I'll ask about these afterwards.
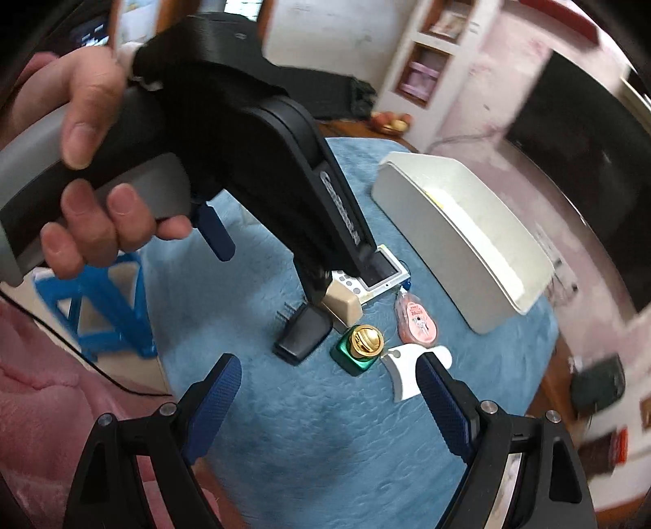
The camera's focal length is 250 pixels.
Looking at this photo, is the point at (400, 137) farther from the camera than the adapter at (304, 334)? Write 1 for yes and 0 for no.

1

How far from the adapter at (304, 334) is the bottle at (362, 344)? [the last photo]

5.2 cm

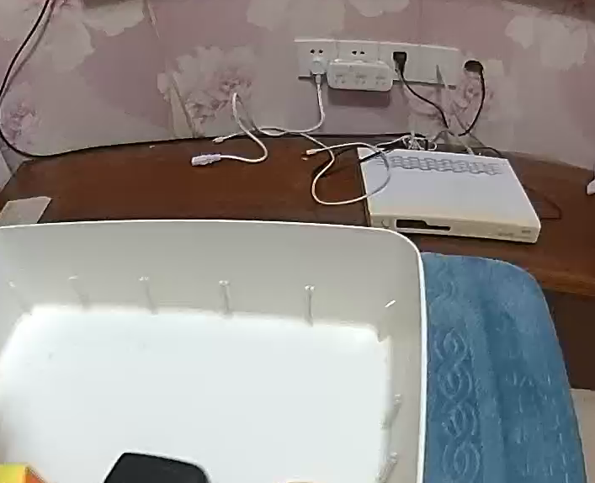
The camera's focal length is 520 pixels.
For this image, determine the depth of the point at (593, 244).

90.8 cm

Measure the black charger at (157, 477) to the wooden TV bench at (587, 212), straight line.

102.6 cm

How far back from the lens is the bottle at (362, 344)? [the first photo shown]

21.2 cm

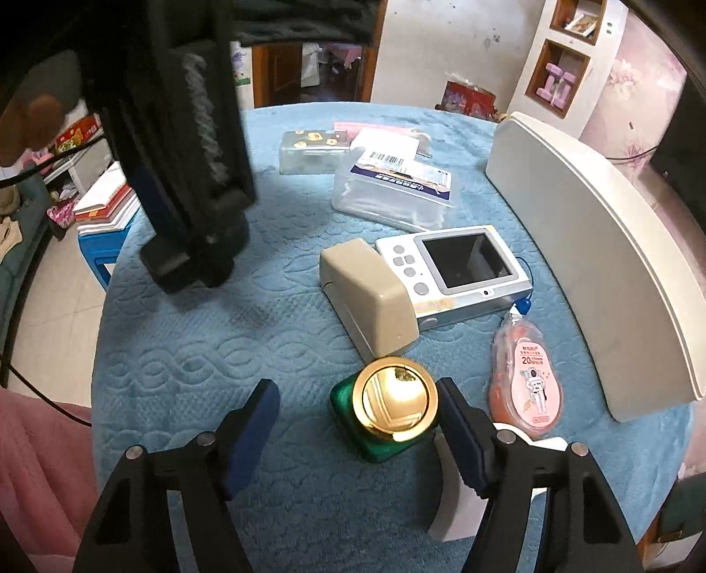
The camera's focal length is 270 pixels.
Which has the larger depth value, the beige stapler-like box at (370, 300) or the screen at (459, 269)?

the screen

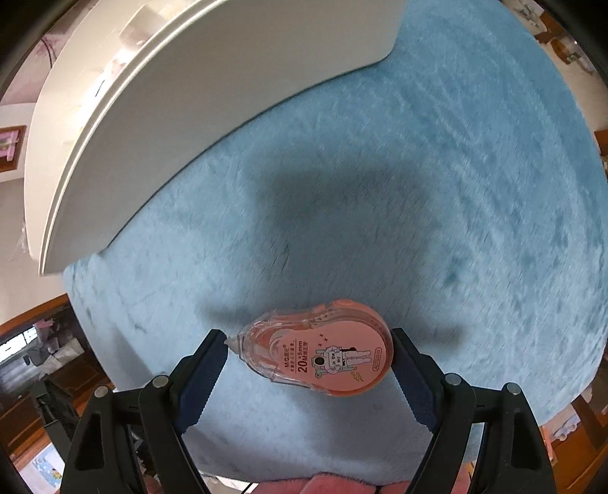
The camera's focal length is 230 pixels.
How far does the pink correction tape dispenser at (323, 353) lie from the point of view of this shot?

8.9 cm

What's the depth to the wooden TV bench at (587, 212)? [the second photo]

98.2 cm

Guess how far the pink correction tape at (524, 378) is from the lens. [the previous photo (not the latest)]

12.1 cm

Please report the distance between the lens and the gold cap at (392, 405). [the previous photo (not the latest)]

8.9 cm

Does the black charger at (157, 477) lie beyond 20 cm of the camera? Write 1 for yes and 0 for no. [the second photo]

1

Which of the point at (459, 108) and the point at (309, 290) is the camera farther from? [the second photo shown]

the point at (459, 108)

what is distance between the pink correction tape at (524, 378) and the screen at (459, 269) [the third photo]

7.1 cm

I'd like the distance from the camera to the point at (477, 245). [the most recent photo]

9.5 cm

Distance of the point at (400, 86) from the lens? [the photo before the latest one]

163.1 cm

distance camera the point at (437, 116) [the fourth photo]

8.4 cm

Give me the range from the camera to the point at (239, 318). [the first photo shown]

23.5 cm

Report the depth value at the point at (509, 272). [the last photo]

9.1 cm

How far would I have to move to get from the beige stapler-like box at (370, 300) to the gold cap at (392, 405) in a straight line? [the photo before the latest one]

4.2 cm

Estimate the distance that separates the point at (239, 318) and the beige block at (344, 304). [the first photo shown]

10.4 cm

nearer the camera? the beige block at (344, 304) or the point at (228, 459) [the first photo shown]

the point at (228, 459)

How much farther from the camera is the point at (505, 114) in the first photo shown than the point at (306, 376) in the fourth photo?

66.5 cm

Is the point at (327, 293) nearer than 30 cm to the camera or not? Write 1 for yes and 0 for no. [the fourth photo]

1

